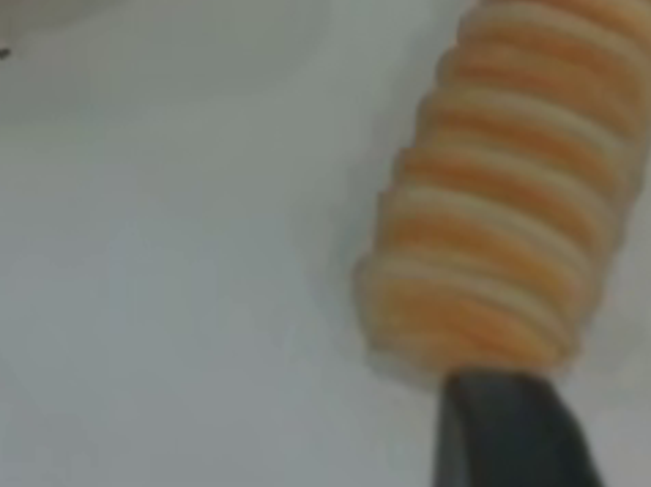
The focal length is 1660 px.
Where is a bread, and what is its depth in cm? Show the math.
Location: (501, 217)
Endpoints: (420, 118), (633, 195)
Size in the image = sqrt((633 - 420)^2 + (195 - 118)^2) = 226 px
Actual size: about 6.2 cm
Distance from the camera = focal length * actual size / size in the image = 1660 * 6.2 / 226 = 45.5 cm
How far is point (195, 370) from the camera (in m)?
0.48
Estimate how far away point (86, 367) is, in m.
0.48
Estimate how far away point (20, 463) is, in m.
0.46
